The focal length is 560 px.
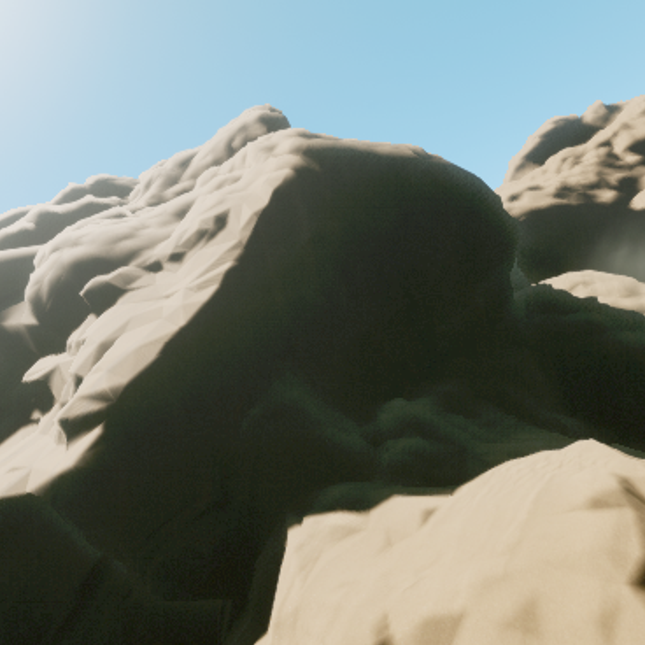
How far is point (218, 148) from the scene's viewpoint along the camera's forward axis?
110ft

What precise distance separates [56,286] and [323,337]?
1062cm

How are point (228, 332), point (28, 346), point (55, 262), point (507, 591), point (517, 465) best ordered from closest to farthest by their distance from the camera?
point (507, 591), point (517, 465), point (228, 332), point (28, 346), point (55, 262)

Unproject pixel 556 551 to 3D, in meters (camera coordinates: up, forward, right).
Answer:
(-2.93, 7.20, 3.05)

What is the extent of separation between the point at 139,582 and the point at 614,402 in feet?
50.8

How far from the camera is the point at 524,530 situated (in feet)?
25.7

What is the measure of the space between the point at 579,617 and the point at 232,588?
22.1 feet

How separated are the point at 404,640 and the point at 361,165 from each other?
1940 cm

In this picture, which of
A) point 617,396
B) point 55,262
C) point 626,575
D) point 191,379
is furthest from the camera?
point 55,262

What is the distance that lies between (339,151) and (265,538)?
56.0 ft

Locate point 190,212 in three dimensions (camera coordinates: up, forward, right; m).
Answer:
(4.57, 23.37, -5.33)

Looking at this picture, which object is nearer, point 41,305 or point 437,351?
point 437,351

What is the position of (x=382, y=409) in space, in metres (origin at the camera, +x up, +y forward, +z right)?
(-2.40, 15.90, 1.77)

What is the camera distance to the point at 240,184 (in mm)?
22630

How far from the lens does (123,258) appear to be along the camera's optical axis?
2209 cm

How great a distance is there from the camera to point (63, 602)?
478 inches

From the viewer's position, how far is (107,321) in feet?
57.5

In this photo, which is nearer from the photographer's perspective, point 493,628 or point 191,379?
point 493,628

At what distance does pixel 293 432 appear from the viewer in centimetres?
1302

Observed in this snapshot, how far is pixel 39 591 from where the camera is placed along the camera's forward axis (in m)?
12.0

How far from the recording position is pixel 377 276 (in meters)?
19.5

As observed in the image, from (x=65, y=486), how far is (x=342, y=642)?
24.8 feet
